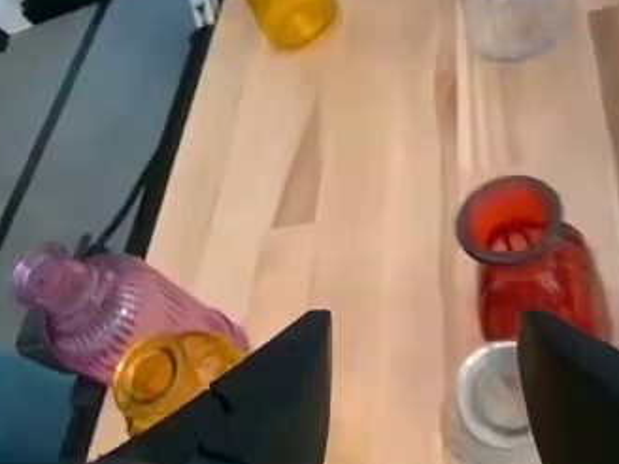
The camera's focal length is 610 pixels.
What's the spatial distance between the surface at (x=70, y=425) and the surface at (x=387, y=87)? Reply in plain English.
I'd say 30.4 centimeters.
depth of the surface at (x=387, y=87)
Reply in plain English.
Close to 43.0 centimeters.
Where along the depth axis is the surface at (x=476, y=10), counting from the camera? Reply in plain English.
Roughly 36.9 centimeters from the viewpoint.
Using depth, how far is the surface at (x=334, y=66) from the surface at (x=165, y=10)? Reply in plain English.
I get 227.3 centimeters.
Distance from camera: which is greater, the surface at (x=165, y=10) or the surface at (x=431, y=331)? Reply in plain English.
the surface at (x=165, y=10)
If you measured straight from the surface at (x=567, y=289) to the surface at (x=431, y=331) with a ruler, what would you get? Reply in plain English.
The distance is about 10.8 centimeters.
